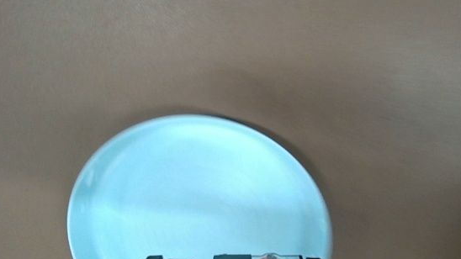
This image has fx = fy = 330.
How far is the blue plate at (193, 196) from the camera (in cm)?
22.4
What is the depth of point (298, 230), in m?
0.24
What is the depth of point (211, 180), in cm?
22.7
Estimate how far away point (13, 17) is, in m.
0.20
